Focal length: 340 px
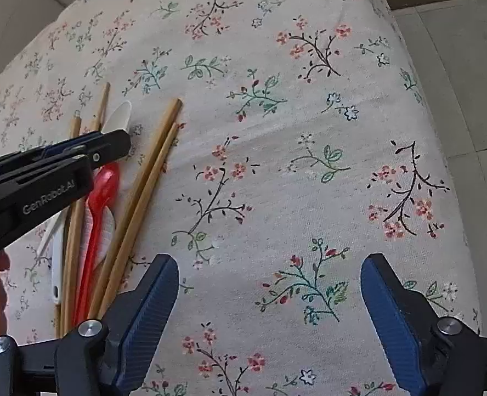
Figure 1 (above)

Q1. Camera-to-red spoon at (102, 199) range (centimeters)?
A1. 25.1 cm

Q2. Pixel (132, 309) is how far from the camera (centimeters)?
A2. 8.9 cm

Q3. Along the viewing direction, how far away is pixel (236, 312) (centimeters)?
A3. 19.0 cm

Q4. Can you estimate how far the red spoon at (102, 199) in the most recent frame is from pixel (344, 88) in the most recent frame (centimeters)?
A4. 19.7 cm

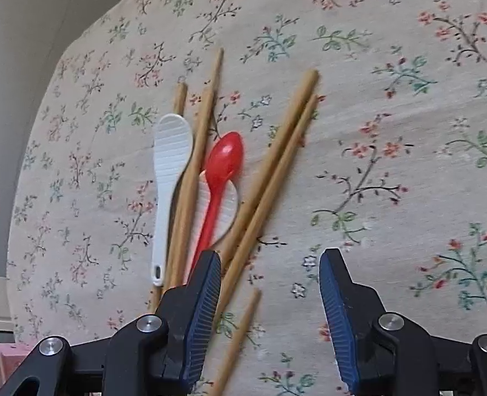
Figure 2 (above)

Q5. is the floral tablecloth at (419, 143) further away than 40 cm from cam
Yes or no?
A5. No

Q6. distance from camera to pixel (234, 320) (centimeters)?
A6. 21.9 cm

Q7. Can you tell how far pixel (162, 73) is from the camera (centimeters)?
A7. 31.7 cm

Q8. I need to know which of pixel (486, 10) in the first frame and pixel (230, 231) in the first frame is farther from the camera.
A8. Pixel (486, 10) in the first frame

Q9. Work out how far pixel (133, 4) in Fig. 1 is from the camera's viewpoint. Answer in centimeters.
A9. 30.6 cm

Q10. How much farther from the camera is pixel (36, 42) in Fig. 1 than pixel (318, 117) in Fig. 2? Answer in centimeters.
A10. 17.3 cm

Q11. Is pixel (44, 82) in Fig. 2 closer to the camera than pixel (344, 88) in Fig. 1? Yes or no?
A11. No

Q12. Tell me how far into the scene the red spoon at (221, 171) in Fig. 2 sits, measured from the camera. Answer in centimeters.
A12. 24.4 cm

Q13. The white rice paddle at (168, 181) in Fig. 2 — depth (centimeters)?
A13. 26.7 cm

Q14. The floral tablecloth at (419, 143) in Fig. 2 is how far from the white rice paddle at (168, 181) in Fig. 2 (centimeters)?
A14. 18.8 cm

